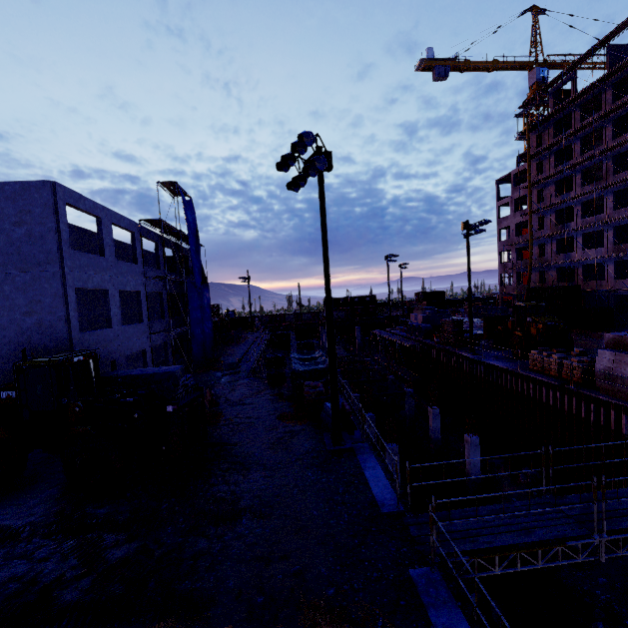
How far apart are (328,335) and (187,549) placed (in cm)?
762

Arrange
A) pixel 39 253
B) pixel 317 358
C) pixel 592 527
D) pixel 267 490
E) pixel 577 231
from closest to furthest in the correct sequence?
pixel 592 527 → pixel 267 490 → pixel 39 253 → pixel 317 358 → pixel 577 231

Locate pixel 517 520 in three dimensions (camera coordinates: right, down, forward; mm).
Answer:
(5023, 5107, 7870)

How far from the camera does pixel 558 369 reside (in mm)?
18994

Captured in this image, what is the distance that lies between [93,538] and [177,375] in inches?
323

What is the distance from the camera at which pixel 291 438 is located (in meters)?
13.5

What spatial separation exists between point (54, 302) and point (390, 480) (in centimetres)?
1595

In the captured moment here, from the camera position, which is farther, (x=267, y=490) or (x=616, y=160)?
(x=616, y=160)

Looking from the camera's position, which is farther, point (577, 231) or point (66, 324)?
point (577, 231)

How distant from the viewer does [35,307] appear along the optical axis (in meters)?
14.4

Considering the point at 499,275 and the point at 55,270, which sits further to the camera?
the point at 499,275

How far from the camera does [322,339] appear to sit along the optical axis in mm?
53426

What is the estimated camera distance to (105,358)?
1729 cm

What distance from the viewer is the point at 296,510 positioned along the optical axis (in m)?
8.85

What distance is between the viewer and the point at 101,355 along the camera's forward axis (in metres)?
16.9

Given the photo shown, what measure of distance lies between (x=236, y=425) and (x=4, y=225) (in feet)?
44.9

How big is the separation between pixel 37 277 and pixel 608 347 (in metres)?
27.7

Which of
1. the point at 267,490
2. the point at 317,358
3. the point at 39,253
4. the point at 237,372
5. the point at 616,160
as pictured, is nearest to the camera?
the point at 267,490

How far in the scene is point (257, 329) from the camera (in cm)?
5863

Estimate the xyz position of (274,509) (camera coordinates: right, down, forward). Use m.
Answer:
(-1.12, 5.49, 8.94)

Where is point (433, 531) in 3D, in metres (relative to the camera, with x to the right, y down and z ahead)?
(2.59, 4.72, 6.90)

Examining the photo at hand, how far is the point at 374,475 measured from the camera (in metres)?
10.3

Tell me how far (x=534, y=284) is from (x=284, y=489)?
54.2 meters
